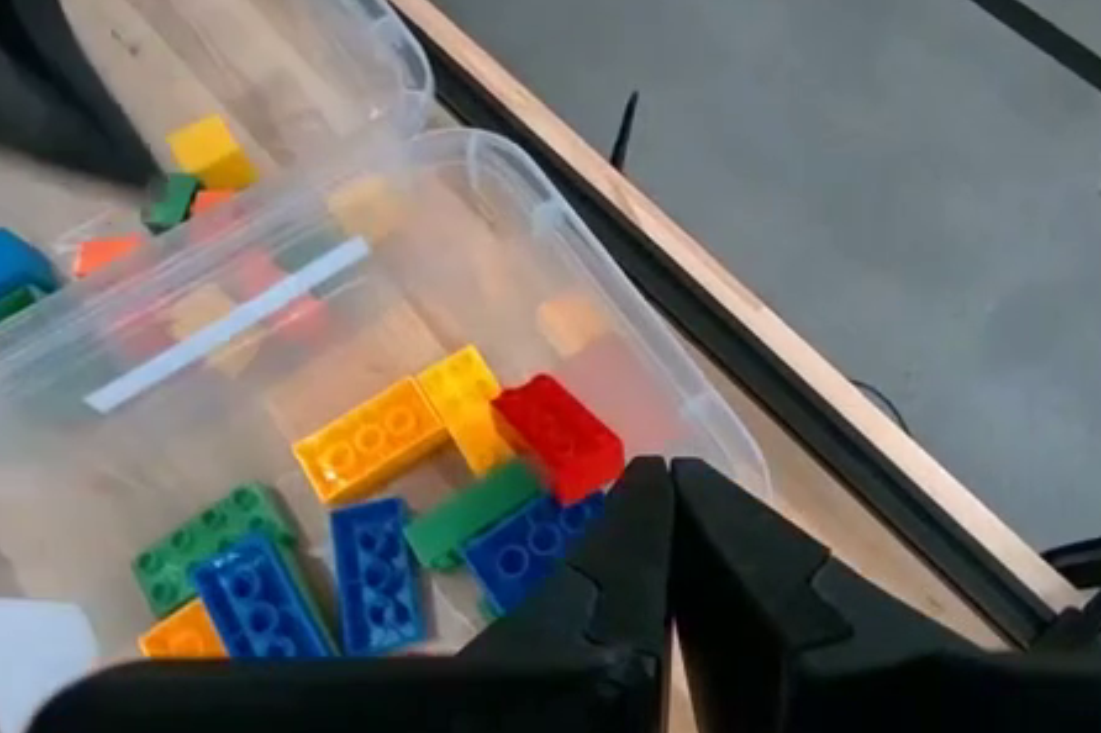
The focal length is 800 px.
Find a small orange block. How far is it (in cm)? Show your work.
Pixel: (383, 435)
Edge pixels: (311, 480), (431, 407)
Apparent size = √((431 - 311)² + (480 - 407)²) = 140 px
Actual size ≈ 6.4 cm
Depth = focal length × actual size / apparent size = 800 × 6.4 / 140 = 36.6 cm
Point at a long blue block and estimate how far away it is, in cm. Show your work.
Pixel: (378, 583)
Edge pixels: (338, 582), (416, 570)
Apparent size = √((416 - 338)² + (582 - 570)²) = 79 px
Actual size ≈ 3.4 cm
Depth = focal length × actual size / apparent size = 800 × 3.4 / 79 = 34.4 cm
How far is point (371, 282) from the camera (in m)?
0.43
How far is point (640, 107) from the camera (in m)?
1.53
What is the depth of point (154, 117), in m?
0.47
